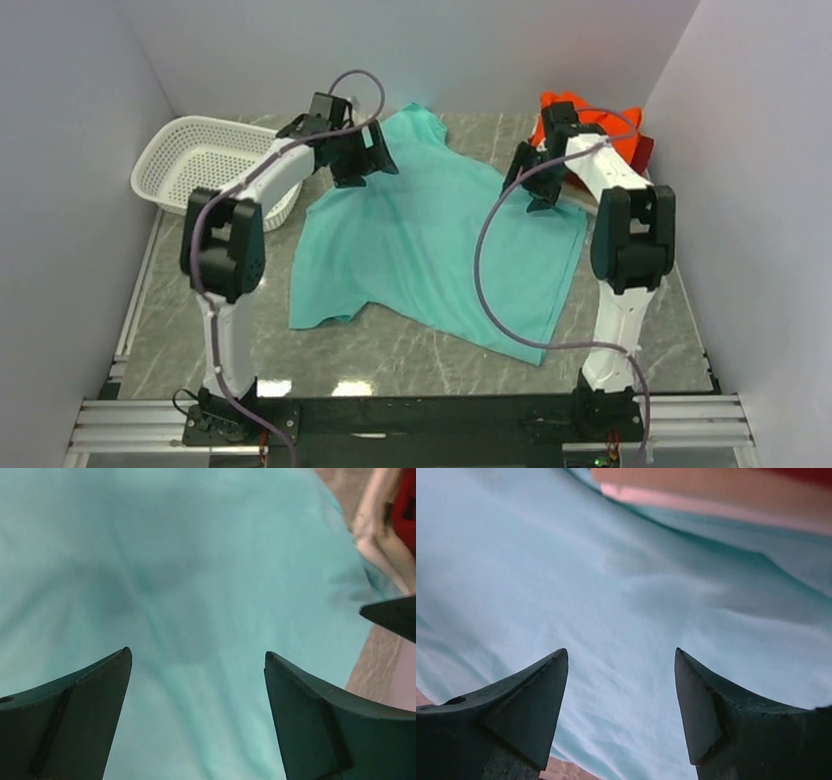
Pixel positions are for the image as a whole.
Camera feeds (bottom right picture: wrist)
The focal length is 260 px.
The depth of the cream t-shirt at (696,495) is 10.6 centimetres.
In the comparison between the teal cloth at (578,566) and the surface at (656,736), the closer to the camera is the teal cloth at (578,566).
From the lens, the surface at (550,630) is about 23.5 centimetres away.
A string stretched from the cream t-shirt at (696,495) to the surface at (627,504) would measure 4.6 centimetres.
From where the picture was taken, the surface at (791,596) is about 14.4 centimetres away.
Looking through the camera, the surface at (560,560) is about 18.4 centimetres away.
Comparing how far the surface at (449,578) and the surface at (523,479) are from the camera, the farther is the surface at (449,578).
